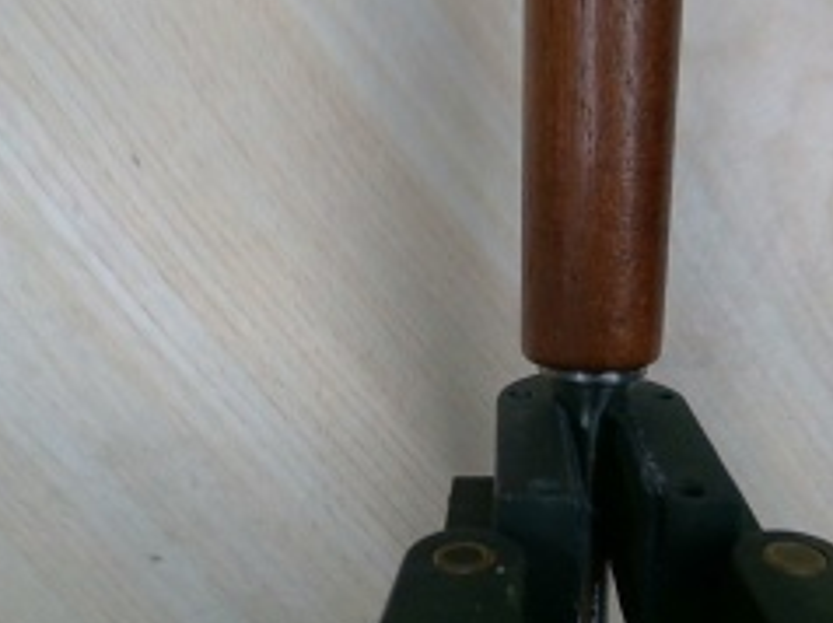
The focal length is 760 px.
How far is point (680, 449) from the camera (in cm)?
8.3
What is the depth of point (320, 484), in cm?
13.5
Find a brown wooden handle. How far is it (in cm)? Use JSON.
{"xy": [603, 15], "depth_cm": 7.7}
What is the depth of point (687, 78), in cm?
13.8
